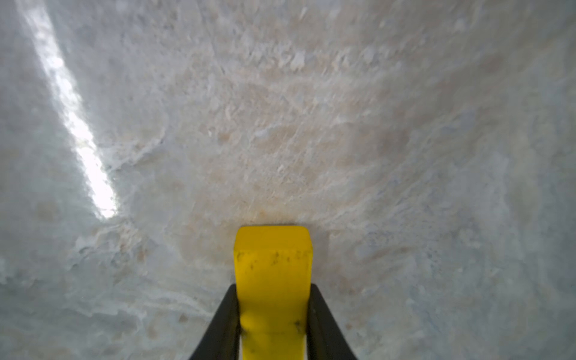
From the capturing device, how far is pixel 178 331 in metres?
0.103

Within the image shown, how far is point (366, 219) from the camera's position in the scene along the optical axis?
0.313 feet

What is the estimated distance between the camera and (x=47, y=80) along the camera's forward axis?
6.1 cm

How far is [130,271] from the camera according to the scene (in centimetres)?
8.8

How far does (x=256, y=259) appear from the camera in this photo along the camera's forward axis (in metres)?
0.076

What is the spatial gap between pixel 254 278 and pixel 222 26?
0.268 feet

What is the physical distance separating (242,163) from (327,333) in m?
0.062

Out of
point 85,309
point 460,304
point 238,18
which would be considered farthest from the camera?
point 460,304

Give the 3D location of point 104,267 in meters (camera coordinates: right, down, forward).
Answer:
(-0.072, 0.034, 0.085)

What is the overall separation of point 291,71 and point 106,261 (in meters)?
0.102

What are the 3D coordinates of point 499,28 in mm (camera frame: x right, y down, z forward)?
(82, -52, 74)

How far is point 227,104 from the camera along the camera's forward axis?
70 millimetres

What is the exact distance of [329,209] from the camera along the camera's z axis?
0.297 ft

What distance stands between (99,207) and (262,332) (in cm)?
8.0

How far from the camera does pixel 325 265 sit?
0.102 m

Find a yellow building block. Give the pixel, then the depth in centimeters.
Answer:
[272,249], 7.5 centimeters

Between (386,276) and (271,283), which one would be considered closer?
(271,283)

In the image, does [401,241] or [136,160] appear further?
[401,241]
